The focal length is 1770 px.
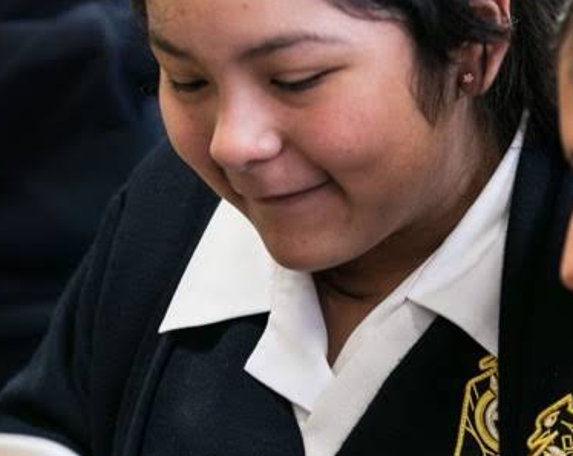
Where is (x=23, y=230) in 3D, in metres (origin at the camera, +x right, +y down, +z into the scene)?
(-0.28, 0.00, 1.90)

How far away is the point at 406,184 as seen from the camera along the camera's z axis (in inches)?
50.8

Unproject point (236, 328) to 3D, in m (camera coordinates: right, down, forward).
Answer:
(-0.04, 0.08, 1.40)

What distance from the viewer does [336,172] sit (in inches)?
49.9

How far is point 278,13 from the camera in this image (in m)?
1.21

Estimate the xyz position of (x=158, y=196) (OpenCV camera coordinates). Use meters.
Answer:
(-0.11, -0.03, 1.52)

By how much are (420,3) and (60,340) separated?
1.53ft

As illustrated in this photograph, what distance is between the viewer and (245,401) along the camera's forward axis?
1.35 metres

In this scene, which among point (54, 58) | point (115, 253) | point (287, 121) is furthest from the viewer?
point (54, 58)

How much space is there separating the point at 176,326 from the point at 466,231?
0.25 m

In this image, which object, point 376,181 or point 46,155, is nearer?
point 376,181

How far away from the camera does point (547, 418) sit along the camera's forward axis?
1213mm

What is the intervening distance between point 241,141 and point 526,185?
0.23 m

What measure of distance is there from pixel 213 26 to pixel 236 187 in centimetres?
14

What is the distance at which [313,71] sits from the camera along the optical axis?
1226 mm

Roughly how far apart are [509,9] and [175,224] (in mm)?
350

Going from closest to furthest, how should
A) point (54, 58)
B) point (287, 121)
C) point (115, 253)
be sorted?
point (287, 121) → point (115, 253) → point (54, 58)

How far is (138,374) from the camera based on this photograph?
1420 mm

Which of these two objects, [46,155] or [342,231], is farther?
[46,155]

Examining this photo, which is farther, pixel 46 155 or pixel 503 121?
pixel 46 155

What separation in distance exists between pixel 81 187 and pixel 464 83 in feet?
2.33

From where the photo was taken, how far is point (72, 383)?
4.90 feet

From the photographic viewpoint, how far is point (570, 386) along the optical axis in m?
1.22
